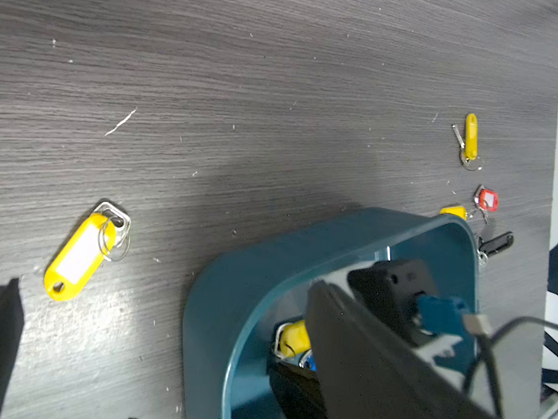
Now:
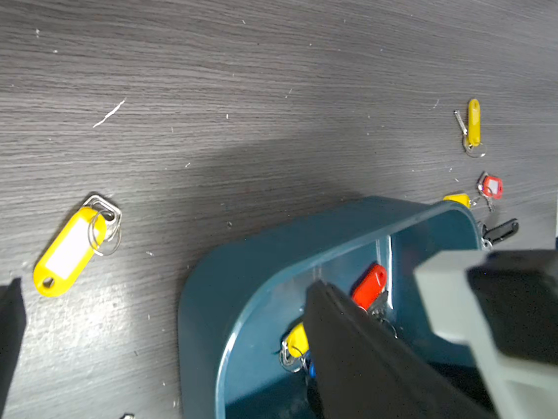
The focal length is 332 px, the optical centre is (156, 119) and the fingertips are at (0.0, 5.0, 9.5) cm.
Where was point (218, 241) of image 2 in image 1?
[222, 249]
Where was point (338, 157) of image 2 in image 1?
[340, 168]
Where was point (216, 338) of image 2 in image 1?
[222, 344]
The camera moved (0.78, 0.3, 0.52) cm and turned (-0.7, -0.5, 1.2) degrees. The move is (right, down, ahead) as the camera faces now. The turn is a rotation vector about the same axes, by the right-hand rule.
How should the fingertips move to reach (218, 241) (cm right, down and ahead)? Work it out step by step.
Same point in image 1: (222, 249)
Lens distortion: small
Without the rotation = (222, 249) rotated by (0.7, 0.5, -1.2) degrees = (227, 243)
Parallax in x = 227 - 218 = 9 px, too small to triangulate
Depth ~ 22.9 cm
Right of the camera ~ 4.2 cm
Down from the camera ~ 7.9 cm
From the fingertips = (right, down, depth) - fingertips = (4.2, 7.9, 22.9) - (0.0, 5.0, 9.5) = (4.2, 2.9, 13.4) cm
Between the fingers? no
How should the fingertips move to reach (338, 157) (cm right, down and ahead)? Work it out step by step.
Same point in image 1: (340, 168)
Lens distortion: small
Without the rotation = (340, 168) rotated by (0.7, 0.5, -1.2) degrees = (344, 160)
Parallax in x = 344 - 338 = 6 px, too small to triangulate
Depth ~ 27.9 cm
Right of the camera ~ 15.3 cm
Down from the camera ~ 3.0 cm
From the fingertips = (right, down, depth) - fingertips = (15.3, 3.0, 27.9) - (0.0, 5.0, 9.5) = (15.3, -2.0, 18.4) cm
Between the fingers? no
